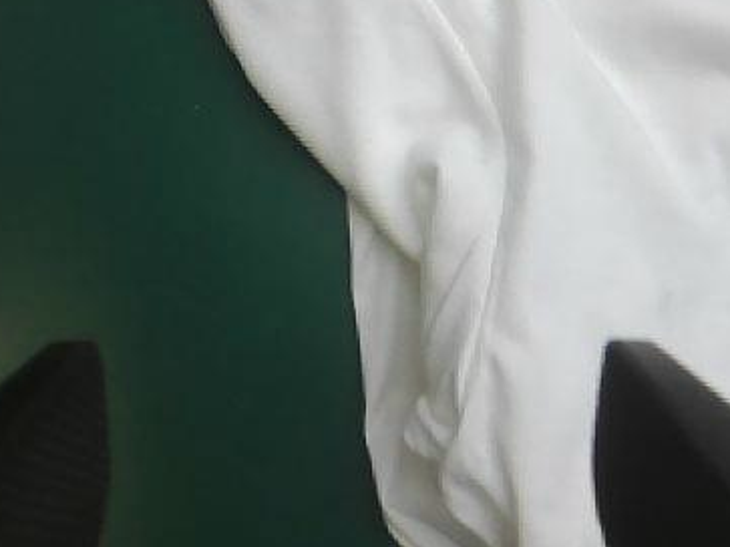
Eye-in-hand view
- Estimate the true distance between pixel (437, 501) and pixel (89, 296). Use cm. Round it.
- 12 cm
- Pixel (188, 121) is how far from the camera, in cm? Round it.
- 30 cm
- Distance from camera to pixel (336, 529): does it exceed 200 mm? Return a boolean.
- true
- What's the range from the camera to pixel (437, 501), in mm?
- 294 mm
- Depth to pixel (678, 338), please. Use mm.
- 298 mm
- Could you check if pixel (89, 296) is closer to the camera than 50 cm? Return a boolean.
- true
